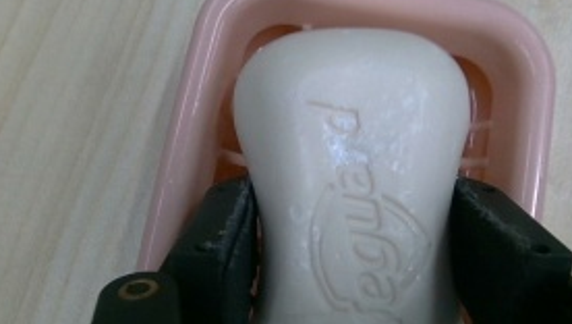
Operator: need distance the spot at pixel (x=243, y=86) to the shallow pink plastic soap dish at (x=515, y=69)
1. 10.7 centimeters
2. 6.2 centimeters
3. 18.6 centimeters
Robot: 2
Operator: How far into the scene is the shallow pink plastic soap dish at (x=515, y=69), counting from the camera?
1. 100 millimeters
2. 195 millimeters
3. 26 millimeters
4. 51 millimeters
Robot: 1
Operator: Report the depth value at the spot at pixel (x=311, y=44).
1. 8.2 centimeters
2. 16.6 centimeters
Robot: 1
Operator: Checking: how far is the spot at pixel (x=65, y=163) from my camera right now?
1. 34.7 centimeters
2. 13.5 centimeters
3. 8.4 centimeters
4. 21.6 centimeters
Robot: 2
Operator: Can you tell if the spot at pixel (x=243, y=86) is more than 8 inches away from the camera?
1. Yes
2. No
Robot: 2
